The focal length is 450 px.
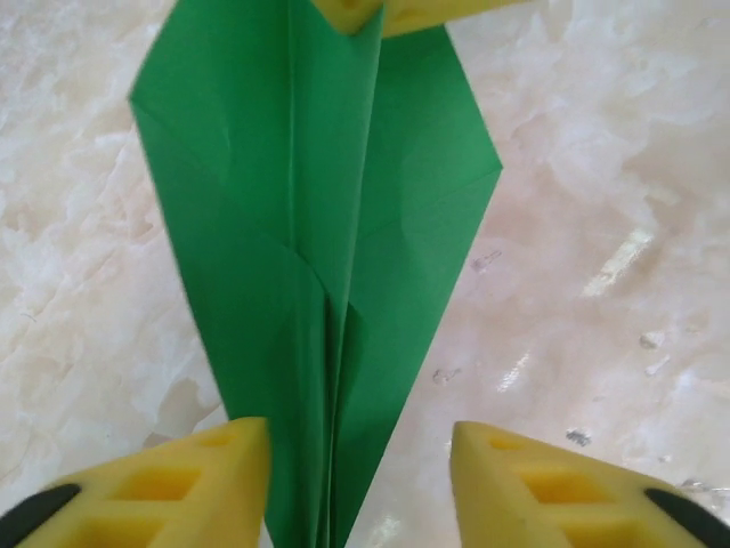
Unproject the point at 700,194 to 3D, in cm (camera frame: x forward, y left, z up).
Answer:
(18.4, -14.2, 3.4)

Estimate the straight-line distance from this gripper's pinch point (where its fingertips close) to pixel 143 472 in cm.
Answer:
4.2

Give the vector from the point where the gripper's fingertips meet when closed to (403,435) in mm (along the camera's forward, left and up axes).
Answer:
(93, -18, -31)

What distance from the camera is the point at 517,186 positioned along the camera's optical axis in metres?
0.205

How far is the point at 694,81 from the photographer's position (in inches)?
7.79

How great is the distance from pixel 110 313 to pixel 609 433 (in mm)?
245

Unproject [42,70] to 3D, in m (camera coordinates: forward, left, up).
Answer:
(0.318, 0.226, 0.149)

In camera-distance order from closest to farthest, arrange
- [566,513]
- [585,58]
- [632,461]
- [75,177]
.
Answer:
[566,513] < [632,461] < [585,58] < [75,177]

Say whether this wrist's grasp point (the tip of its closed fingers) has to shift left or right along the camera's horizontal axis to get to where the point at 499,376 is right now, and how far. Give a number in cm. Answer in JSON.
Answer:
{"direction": "right", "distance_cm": 5.7}

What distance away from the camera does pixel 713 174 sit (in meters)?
0.185

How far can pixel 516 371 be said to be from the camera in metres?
0.183

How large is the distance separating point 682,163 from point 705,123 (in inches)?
0.84

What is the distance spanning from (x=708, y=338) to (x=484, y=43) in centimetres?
17.2

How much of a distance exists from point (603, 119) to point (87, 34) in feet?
1.120

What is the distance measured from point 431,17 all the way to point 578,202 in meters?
0.150

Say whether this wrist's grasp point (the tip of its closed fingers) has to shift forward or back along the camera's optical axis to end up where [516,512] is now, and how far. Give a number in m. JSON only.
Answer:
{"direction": "back", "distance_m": 0.035}

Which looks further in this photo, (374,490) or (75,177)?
(75,177)

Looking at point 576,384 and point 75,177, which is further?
point 75,177

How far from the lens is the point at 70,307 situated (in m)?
0.251

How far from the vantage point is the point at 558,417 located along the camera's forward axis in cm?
17.4

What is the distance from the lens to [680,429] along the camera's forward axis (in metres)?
0.163

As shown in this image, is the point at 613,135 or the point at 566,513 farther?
the point at 613,135

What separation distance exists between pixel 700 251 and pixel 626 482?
15.4 cm

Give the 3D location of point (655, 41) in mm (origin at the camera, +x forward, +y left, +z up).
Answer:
(208, -140, 111)

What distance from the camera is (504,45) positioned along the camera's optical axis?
0.228 meters

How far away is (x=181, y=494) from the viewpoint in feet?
0.237

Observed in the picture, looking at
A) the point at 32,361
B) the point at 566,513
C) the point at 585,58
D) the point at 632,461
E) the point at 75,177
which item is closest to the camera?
the point at 566,513
